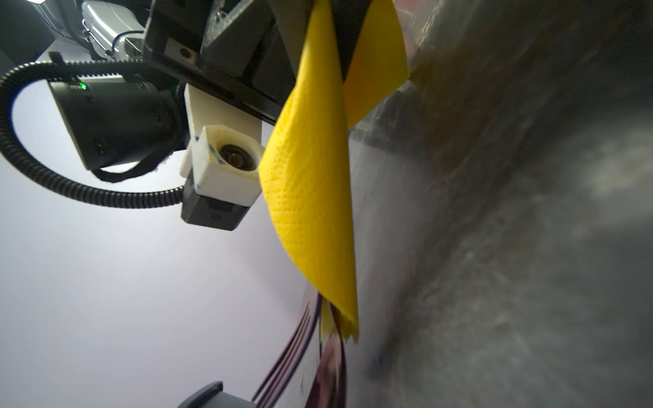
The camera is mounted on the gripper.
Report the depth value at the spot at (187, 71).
0.147 metres
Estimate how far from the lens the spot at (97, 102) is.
0.164 metres
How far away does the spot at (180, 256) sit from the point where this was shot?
0.555 metres
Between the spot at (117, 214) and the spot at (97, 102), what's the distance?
0.547 metres
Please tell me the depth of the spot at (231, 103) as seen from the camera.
0.161 metres
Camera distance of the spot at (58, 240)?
0.530 metres
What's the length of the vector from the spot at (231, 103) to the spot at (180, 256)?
0.513 metres
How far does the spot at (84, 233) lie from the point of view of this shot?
0.544 metres
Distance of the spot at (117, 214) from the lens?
0.577 metres
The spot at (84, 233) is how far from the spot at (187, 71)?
0.628 metres
